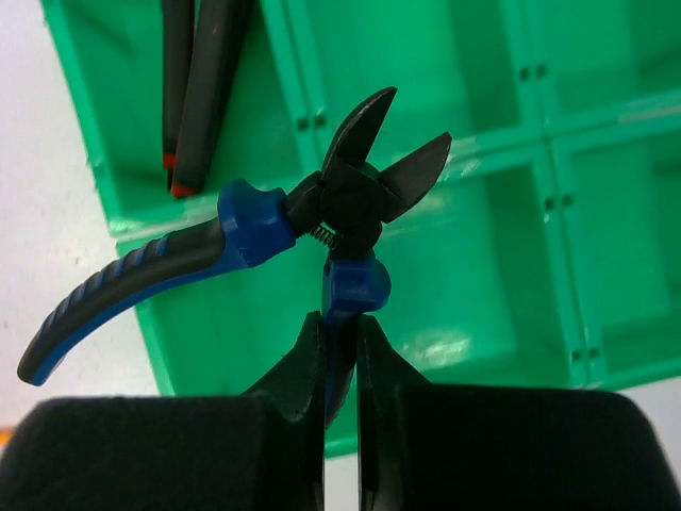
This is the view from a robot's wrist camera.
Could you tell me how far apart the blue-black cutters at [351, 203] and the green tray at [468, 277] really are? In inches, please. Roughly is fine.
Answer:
about 8 in
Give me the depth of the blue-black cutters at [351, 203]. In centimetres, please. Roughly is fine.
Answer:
about 12 cm
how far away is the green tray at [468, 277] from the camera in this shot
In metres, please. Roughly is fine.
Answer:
about 0.31 m
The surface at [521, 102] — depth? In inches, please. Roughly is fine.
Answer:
about 9 in
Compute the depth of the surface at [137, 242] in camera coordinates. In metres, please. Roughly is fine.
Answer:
about 0.22 m
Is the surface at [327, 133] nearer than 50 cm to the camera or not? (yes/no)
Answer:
yes
